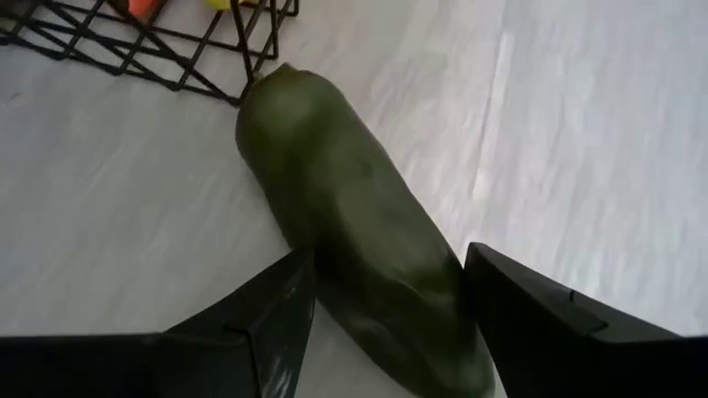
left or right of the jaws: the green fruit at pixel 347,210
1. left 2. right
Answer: 1
